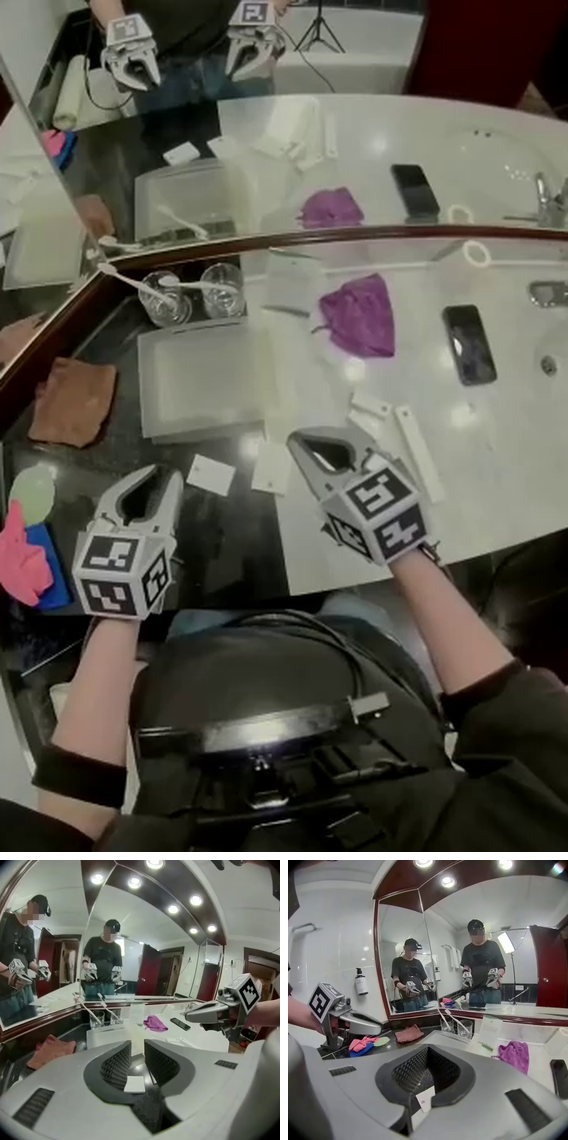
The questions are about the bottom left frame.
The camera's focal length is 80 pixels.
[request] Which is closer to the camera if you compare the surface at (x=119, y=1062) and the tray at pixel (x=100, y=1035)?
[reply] In this photo, of the surface at (x=119, y=1062) and the tray at pixel (x=100, y=1035), the one closer to the camera is the surface at (x=119, y=1062).
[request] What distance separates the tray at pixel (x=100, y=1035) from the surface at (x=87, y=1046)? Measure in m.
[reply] The straight-line distance between the tray at pixel (x=100, y=1035) and the surface at (x=87, y=1046) is 0.068m.
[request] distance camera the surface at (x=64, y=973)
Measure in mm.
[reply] The surface at (x=64, y=973) appears at a camera distance of 1922mm.
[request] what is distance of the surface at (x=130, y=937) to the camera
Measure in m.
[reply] From the viewpoint of this photo, the surface at (x=130, y=937) is 1.916m away.
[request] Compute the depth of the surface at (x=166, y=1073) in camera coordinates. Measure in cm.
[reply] From the lens, the surface at (x=166, y=1073) is about 6.3cm away.
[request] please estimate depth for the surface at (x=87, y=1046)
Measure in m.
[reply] The depth of the surface at (x=87, y=1046) is 0.255m.
